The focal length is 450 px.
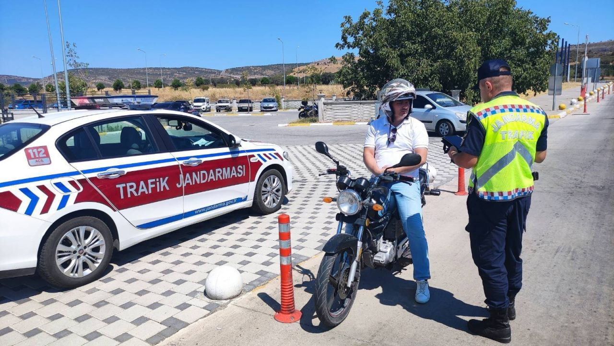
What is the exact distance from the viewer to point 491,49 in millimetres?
24547

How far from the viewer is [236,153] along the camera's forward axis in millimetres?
6309

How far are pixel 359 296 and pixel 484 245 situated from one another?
4.50 ft

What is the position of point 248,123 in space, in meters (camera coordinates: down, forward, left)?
(-3.21, 29.16, 3.81)

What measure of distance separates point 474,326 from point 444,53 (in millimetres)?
22024

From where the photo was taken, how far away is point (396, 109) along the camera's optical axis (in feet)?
12.9

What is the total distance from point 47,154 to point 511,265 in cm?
430

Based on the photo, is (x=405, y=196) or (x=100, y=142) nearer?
(x=405, y=196)

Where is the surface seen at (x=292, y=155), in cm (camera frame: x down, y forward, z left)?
(-52, 1370, 43)

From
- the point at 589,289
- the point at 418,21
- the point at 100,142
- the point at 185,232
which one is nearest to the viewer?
the point at 589,289

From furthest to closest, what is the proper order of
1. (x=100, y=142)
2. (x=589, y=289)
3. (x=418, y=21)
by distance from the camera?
(x=418, y=21) → (x=100, y=142) → (x=589, y=289)

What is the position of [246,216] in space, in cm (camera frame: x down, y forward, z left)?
(69, 697, 95)

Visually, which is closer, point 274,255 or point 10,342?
point 10,342

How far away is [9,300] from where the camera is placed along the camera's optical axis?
4.31 metres

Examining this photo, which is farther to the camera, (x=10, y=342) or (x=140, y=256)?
(x=140, y=256)

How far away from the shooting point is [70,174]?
4422mm

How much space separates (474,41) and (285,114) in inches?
820

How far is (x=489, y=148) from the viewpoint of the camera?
317 centimetres

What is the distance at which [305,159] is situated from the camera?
42.2 feet

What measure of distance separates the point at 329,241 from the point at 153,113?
323 cm

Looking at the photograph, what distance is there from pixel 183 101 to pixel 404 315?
1400 inches

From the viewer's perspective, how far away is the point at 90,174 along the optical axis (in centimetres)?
455

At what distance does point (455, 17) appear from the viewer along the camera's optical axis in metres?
23.2
